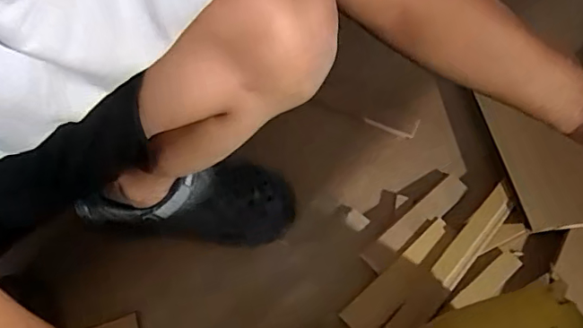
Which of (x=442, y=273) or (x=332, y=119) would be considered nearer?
(x=442, y=273)

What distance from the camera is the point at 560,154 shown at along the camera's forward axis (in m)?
0.775

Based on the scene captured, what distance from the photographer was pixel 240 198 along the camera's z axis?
702 millimetres

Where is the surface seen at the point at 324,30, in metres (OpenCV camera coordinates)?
(0.023, -0.095, 0.369)

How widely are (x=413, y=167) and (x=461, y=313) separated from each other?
0.364 m

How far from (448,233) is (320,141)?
23.5 centimetres

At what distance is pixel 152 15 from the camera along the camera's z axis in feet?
1.025

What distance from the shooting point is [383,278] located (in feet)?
2.273

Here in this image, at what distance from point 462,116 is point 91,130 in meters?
0.615

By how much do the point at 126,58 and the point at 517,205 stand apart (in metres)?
0.620

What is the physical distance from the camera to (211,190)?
70.4 centimetres

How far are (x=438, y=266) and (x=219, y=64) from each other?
0.467m

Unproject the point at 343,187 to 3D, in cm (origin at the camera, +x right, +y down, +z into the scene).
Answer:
(7.8, 3.5, 77.3)

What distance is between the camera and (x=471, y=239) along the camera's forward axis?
71.2cm

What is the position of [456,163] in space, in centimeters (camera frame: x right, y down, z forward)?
(25.8, -0.1, 81.1)

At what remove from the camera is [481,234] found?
2.350 feet

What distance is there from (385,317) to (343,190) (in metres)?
0.198

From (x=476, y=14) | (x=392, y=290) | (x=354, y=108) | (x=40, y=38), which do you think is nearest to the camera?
(x=40, y=38)

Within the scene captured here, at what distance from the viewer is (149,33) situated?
318 mm

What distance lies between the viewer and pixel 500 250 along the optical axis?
0.744 metres

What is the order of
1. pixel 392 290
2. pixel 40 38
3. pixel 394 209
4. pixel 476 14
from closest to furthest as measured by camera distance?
1. pixel 40 38
2. pixel 476 14
3. pixel 392 290
4. pixel 394 209

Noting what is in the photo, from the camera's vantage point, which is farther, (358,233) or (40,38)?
(358,233)

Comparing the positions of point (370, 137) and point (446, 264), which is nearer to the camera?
point (446, 264)
